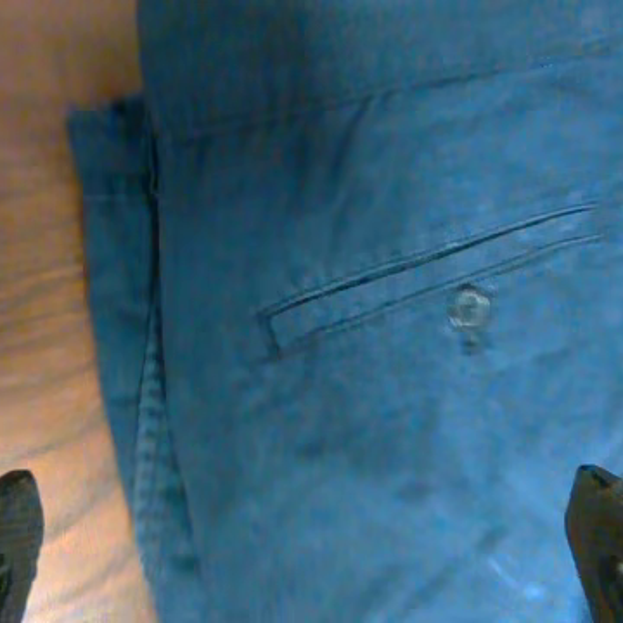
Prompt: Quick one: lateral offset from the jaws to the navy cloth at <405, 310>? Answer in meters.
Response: 0.036m to the right

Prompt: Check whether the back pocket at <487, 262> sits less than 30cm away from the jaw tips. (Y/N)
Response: Y

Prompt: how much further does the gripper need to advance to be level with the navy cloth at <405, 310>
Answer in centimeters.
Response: ~10.6cm

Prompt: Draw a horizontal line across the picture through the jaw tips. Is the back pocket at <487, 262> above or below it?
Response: above

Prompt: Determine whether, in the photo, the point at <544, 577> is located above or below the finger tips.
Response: below

